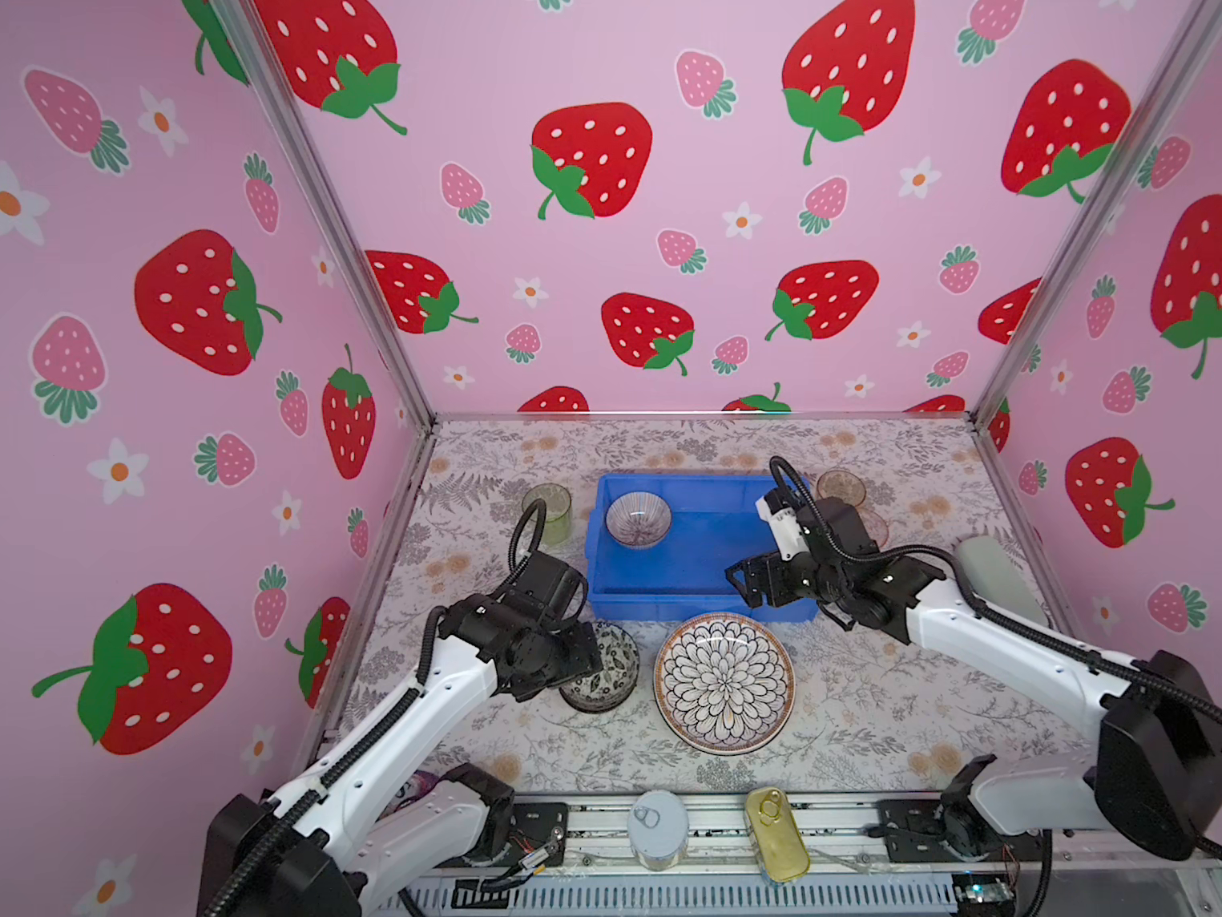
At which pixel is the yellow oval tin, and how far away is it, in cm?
(782, 842), 71.1 cm
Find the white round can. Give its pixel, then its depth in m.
(658, 818), 0.717 m
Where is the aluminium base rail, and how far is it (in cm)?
(545, 858), 72.9 cm
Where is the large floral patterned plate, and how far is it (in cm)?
(724, 684), 86.6 cm
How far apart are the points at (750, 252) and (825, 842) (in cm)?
89.2
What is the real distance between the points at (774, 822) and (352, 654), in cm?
70.2
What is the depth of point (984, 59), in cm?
78.6
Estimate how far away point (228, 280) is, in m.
0.731
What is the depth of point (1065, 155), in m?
0.878
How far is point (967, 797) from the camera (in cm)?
65.0
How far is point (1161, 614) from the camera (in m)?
0.816
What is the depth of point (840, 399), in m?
1.248
